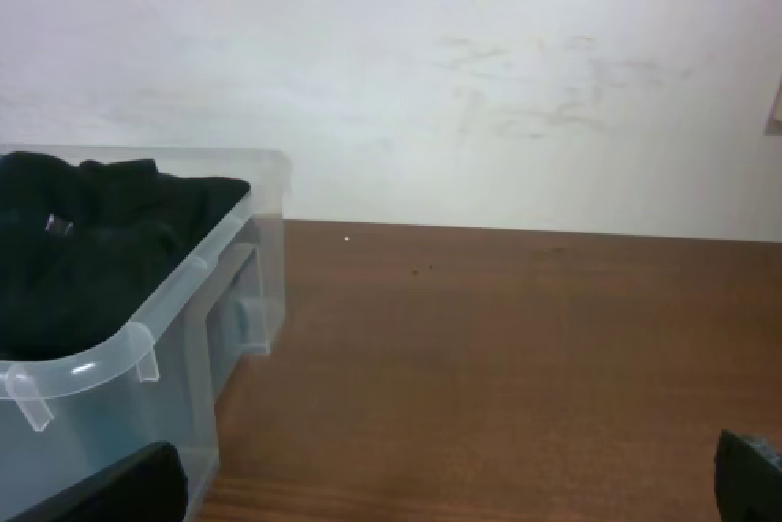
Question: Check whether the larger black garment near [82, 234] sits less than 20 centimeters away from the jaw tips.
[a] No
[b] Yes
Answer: [a] No

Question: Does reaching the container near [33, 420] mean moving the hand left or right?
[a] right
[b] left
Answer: [b] left

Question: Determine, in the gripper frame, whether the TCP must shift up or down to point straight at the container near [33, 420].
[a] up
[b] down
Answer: [b] down

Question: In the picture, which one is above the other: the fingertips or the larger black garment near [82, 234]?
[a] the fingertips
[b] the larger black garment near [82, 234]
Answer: [b] the larger black garment near [82, 234]

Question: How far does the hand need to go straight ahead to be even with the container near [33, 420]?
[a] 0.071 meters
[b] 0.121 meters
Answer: [a] 0.071 meters

